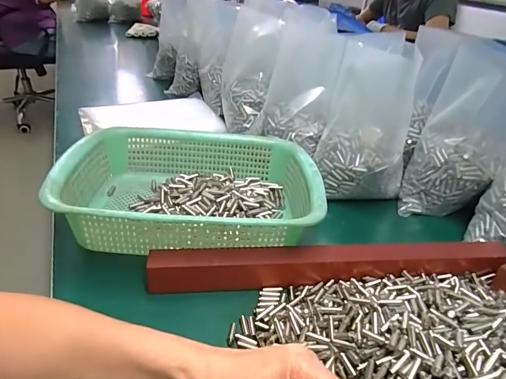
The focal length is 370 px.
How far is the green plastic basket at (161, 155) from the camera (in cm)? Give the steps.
Edges: (39, 190), (324, 190)
Real size ≈ 36.1 cm
Apparent size = 324 − 39 = 285 px
Distance from the camera = focal length × real size / apparent size = 370 × 36.1 / 285 = 46.9 cm
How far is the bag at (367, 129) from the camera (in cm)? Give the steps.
Edges: (376, 47), (351, 199)
Real size ≈ 22.3 cm
Apparent size = √((376 − 351)² + (199 − 47)²) = 154 px
Distance from the camera = focal length × real size / apparent size = 370 × 22.3 / 154 = 53.6 cm
